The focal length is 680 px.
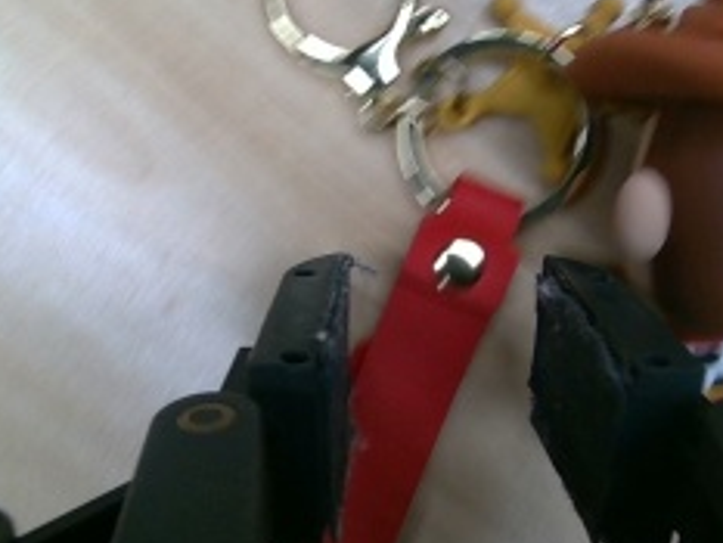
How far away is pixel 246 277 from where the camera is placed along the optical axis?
0.11 m

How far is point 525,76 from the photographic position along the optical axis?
0.11 meters

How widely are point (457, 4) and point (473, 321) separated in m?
0.05

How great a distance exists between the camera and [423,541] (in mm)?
119

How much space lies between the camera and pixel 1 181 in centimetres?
11.2

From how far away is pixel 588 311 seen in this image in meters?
0.08

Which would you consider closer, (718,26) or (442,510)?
(718,26)

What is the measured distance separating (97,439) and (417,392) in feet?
0.19

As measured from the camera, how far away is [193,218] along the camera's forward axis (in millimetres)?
112

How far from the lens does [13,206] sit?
11.2cm

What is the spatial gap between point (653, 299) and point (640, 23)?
48mm

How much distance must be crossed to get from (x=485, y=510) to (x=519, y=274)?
0.139 ft

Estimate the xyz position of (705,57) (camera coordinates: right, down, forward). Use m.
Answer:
(0.047, -0.029, 0.090)

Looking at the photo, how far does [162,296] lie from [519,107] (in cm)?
6.7

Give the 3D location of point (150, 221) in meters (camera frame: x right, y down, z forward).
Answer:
(-0.034, -0.008, 0.112)

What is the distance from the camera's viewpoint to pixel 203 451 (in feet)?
0.21

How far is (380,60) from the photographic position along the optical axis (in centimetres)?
10.9

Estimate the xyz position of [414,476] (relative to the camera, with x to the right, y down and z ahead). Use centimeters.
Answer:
(0.8, 2.9, 9.4)

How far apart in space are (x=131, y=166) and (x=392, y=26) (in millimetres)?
48
